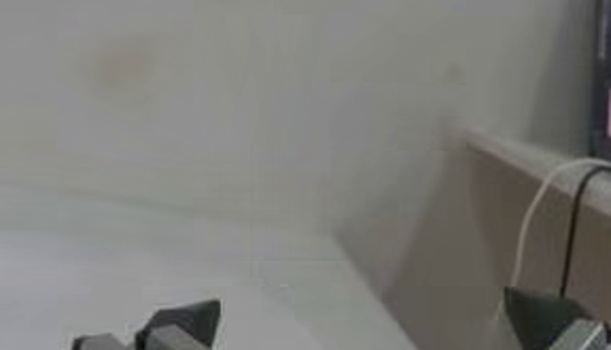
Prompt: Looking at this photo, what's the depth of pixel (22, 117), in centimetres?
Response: Roughly 70.9cm.

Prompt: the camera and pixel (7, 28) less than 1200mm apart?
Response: Yes.

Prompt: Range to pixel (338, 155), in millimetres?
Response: Roughly 812mm.

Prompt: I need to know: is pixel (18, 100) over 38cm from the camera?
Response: Yes.

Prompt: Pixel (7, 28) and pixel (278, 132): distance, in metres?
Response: Roughly 0.295m.

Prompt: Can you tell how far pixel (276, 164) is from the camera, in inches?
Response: Roughly 31.3in.

